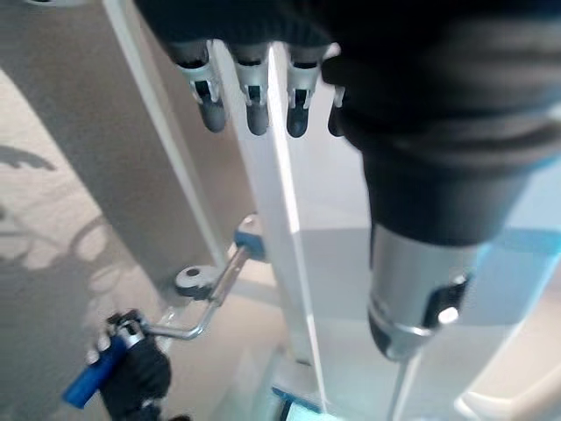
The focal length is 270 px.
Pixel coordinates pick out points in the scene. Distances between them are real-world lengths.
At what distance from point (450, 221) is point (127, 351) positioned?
0.363 meters

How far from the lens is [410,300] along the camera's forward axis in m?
0.083

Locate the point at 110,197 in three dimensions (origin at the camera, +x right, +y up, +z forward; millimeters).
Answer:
(-370, 59, 575)

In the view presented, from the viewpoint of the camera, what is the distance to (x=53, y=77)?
463 millimetres

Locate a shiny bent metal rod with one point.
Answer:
(209,316)

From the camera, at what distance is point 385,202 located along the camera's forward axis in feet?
0.224

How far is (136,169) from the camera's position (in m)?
0.611

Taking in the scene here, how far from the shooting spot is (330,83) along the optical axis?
0.213ft

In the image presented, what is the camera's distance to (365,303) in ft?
0.986

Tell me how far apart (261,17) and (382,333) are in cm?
10.3

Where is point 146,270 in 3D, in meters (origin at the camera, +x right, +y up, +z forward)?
(-0.342, -0.108, 0.670)

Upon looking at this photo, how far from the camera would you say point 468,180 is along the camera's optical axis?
5.5cm

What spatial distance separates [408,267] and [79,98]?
0.642 metres

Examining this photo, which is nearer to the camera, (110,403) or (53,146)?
(110,403)

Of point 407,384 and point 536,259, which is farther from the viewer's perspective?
point 407,384

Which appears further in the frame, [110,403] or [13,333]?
[13,333]

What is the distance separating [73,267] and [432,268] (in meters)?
0.652

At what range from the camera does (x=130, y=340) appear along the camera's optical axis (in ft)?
1.049
